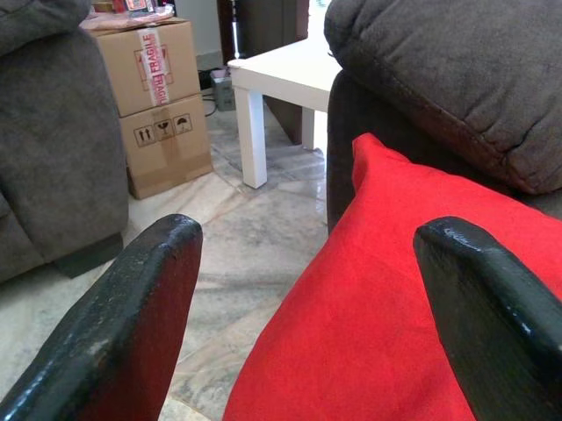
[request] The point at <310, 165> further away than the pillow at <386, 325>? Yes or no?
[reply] yes
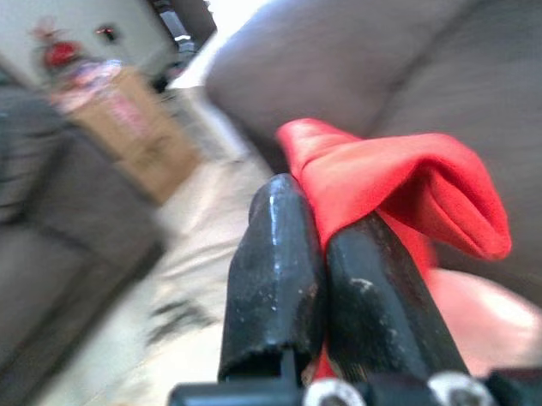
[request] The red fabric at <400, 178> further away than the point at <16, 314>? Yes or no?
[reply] no
